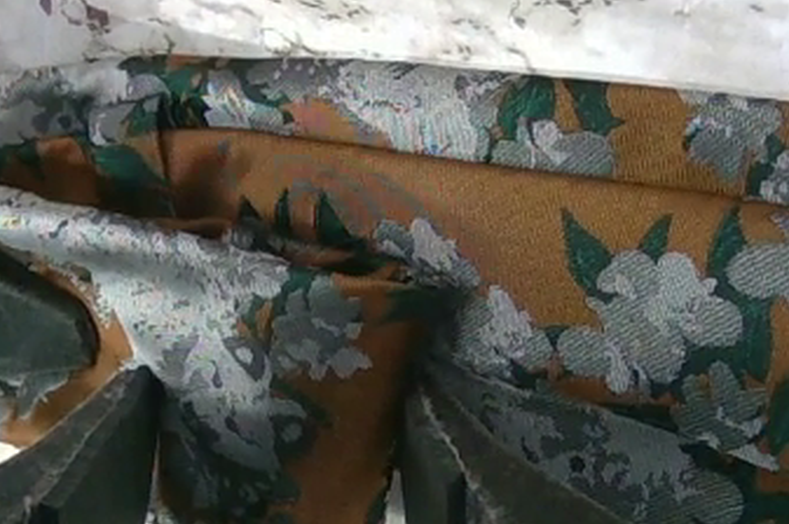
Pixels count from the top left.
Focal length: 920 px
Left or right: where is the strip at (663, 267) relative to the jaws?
right

